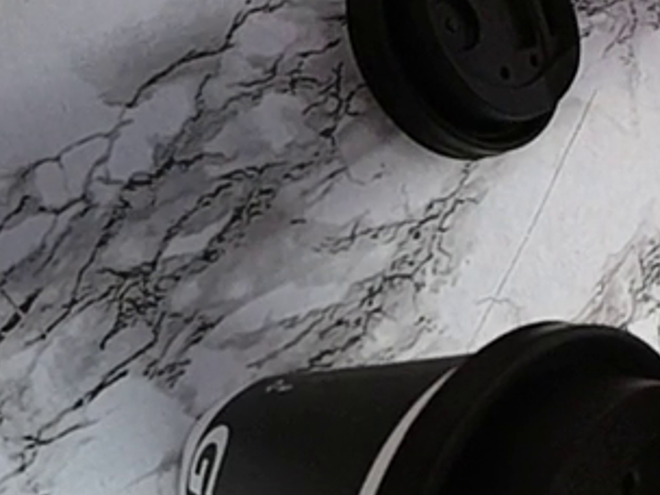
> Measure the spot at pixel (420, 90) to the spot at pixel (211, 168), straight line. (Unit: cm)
7.0 cm
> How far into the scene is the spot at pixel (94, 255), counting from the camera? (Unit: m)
0.180 m
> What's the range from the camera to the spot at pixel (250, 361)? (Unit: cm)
20.2 cm
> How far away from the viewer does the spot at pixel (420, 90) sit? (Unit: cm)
22.3 cm
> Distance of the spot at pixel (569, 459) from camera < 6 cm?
No
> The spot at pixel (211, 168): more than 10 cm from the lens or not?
Yes
